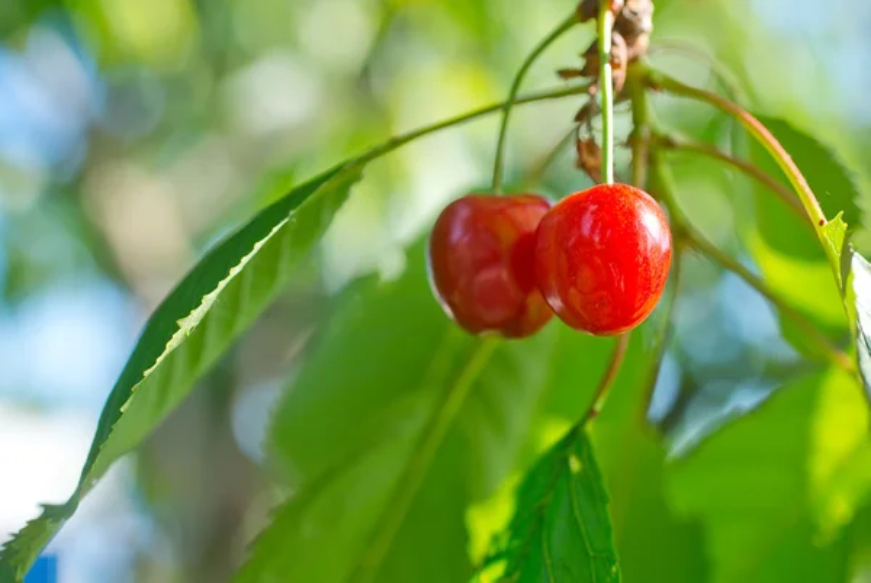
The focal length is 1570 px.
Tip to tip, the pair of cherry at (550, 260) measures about 3 centimetres.
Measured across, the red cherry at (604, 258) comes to 2 centimetres.
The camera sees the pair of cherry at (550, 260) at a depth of 23 centimetres.
